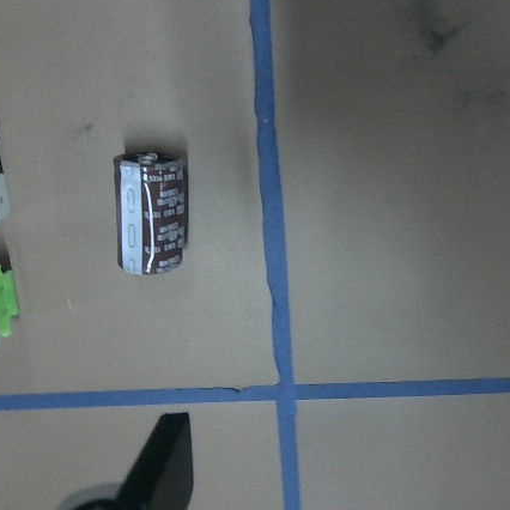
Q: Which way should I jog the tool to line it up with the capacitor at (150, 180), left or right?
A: left
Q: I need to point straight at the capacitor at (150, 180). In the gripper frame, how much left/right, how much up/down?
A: left 3.2 in and up 2.7 in
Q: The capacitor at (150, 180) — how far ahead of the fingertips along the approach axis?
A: approx. 3.4 in
